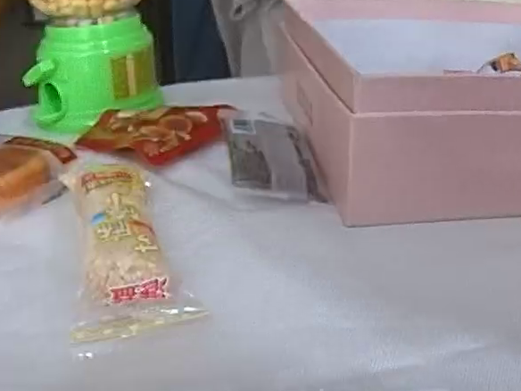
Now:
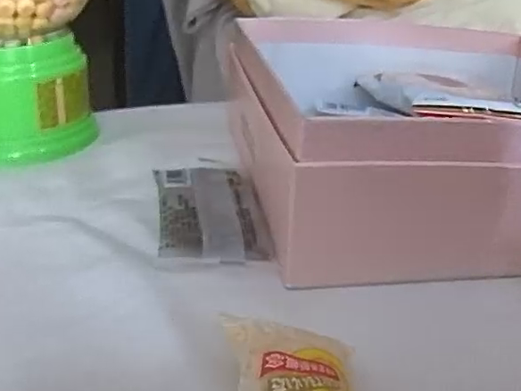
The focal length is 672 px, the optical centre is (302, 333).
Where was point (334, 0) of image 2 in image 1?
out of view
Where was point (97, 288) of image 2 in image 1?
[178, 225]
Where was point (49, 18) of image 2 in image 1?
out of view
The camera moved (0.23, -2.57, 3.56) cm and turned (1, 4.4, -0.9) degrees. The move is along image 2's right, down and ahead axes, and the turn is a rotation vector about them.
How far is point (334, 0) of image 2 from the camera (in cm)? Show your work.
In image 1: out of view, so can't triangulate
Depth by eye ≈ 94.6 cm
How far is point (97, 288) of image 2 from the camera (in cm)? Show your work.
In image 1: (178, 225)
Lens distortion: too large to triangulate
Depth by eye ≈ 24.3 cm
